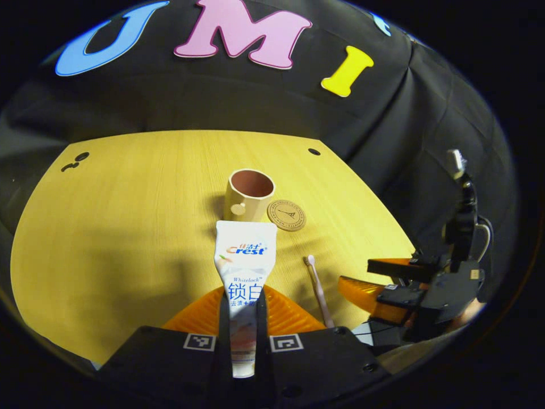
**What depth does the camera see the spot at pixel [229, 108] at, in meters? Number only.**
0.508

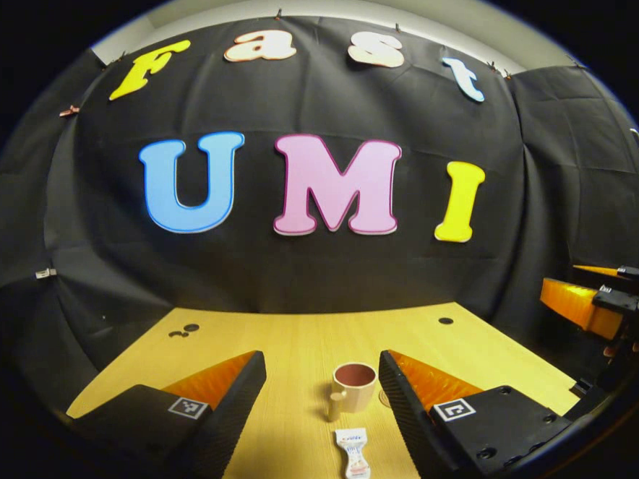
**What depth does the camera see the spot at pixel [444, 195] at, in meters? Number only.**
0.651

